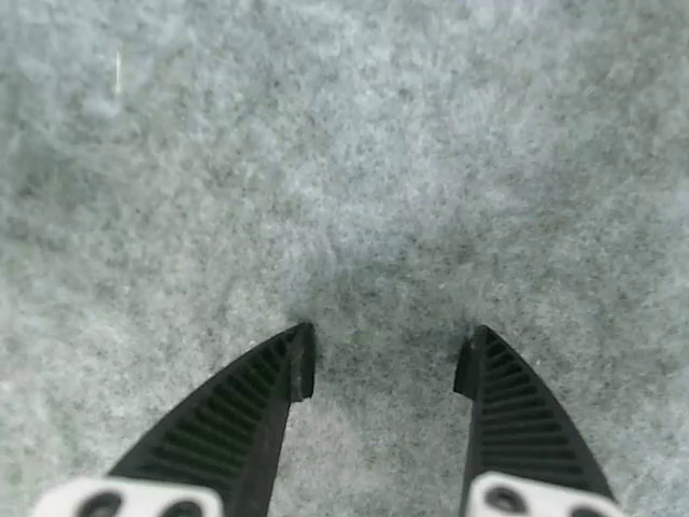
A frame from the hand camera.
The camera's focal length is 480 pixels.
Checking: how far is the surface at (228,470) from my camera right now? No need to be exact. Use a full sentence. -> The surface at (228,470) is at a depth of 8 centimetres.
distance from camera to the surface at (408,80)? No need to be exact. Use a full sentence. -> From where the picture was taken, the surface at (408,80) is about 11 centimetres away.
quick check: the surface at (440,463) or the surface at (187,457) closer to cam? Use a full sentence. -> The nearer to the camera, of the surface at (440,463) and the surface at (187,457), is the surface at (187,457).
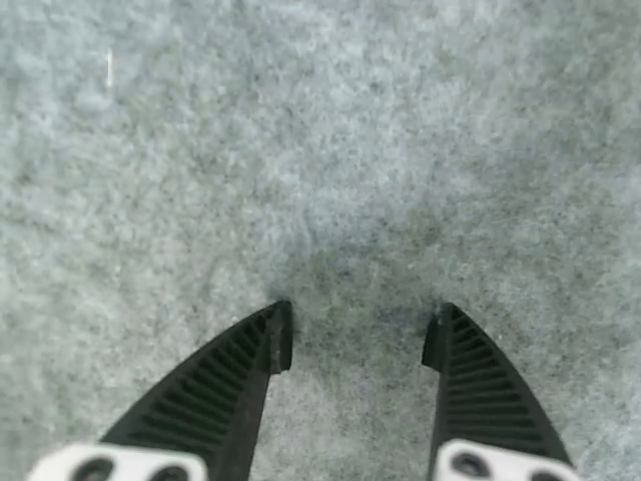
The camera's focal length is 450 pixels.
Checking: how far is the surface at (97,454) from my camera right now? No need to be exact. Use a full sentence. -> The surface at (97,454) is at a depth of 7 centimetres.
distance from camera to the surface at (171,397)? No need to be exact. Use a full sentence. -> From where the picture was taken, the surface at (171,397) is about 9 centimetres away.
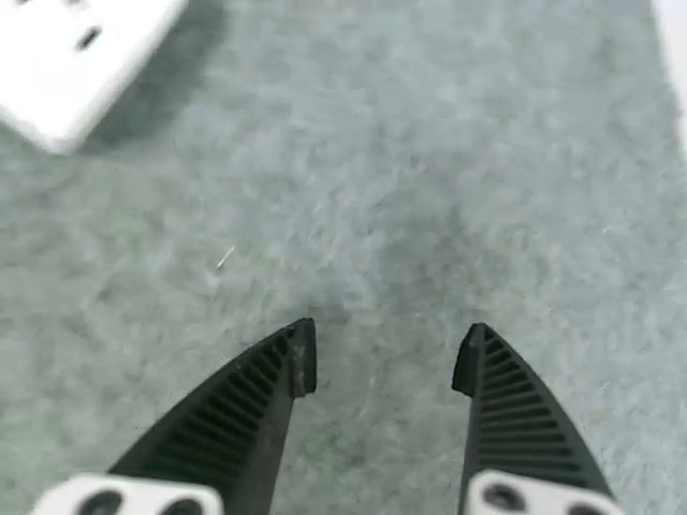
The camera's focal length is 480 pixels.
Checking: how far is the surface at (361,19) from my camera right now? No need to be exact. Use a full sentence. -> The surface at (361,19) is at a depth of 15 centimetres.
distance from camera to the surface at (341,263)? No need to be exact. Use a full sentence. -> From where the picture was taken, the surface at (341,263) is about 16 centimetres away.
